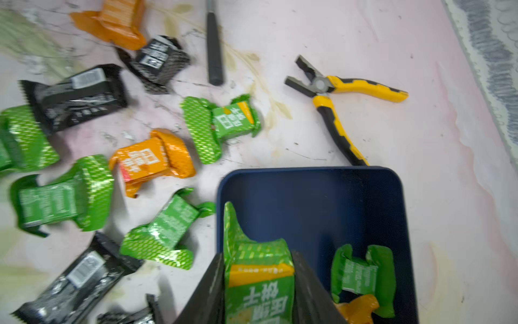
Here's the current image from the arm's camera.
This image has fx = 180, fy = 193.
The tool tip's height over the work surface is 0.12 m.
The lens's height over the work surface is 0.21 m.
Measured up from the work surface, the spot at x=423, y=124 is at 0.00 m.
